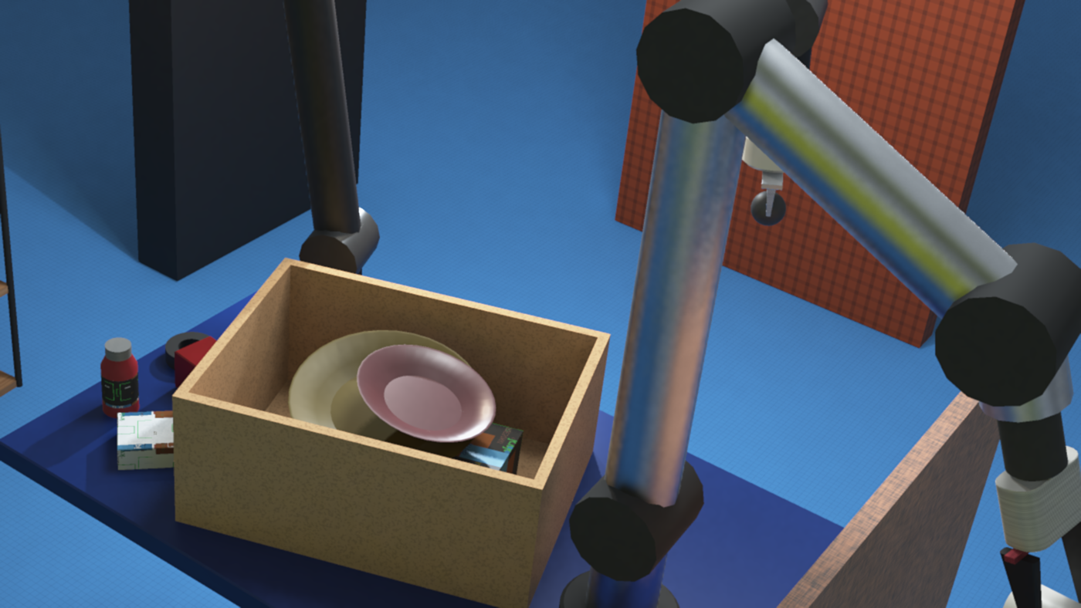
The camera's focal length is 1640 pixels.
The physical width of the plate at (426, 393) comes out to 0.5 ft.
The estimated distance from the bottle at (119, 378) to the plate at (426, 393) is 1.2 ft.
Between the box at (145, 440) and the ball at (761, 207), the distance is 2.4 ft.
